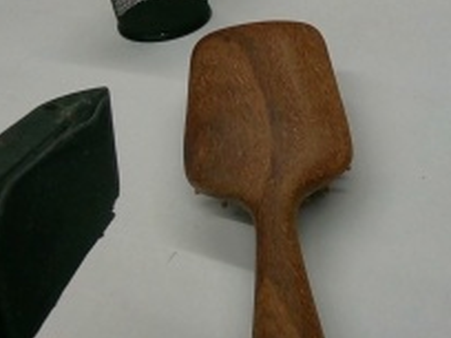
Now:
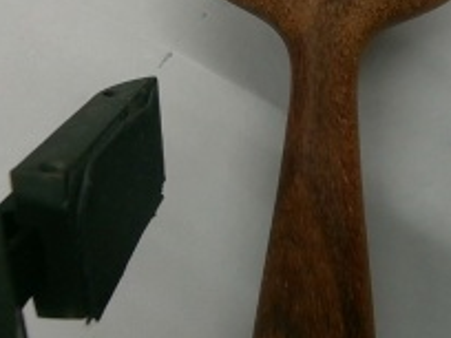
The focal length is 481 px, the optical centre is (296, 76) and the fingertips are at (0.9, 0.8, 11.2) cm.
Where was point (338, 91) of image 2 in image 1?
[283, 225]
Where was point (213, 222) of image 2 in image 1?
out of view
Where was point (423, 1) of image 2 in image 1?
[324, 172]
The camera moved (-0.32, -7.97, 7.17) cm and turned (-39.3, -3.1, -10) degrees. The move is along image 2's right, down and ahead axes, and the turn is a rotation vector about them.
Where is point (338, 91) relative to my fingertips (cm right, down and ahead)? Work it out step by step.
Match in image 1: (283, 225)
Lens distortion: small
Corrected for the turn = (283, 225) rotated by (39.3, 3.1, 10) degrees = (314, -120)
Parallax in y = -120 − 91 = -211 px
Pixels from centre = -120 − 76 = -196 px
Depth = (focal length × move down − pixels from centre × move ahead) ÷ parallax = (481 × (-7.97) − (-196) × 7.17) ÷ (-211) = (-3833.57 − (-1405.32)) ÷ (-211) = -2428.25 ÷ (-211) = 11.5 cm
Right of the camera = (x − centre x) × depth ÷ focal length = (338 − 296) × 11.5 ÷ 481 = 1.0 cm
Down from the camera = (y − centre y) × depth ÷ focal length = (91 − 76) × 11.5 ÷ 481 = 0.4 cm
From the fingertips = (right, down, depth) − fingertips = (1.0, 0.4, 11.5) − (0.9, 0.8, 11.2) = (0.1, -0.4, 0.3) cm
Between the fingers? yes
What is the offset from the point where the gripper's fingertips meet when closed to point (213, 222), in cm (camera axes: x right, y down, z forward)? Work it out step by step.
Match in image 1: out of view, so can't triangulate
Estimated depth ≈ 13.7 cm
Right of the camera = (x − centre x) × depth ÷ focal length = (213 − 296) × 13.7 ÷ 481 = -2.4 cm
Down from the camera = (y − centre y) × depth ÷ focal length = (222 − 76) × 13.7 ÷ 481 = 4.2 cm
From the fingertips = (right, down, depth) − fingertips = (-2.4, 4.2, 13.7) − (0.9, 0.8, 11.2) = (-3.3, 3.4, 2.5) cm
Between the fingers? no
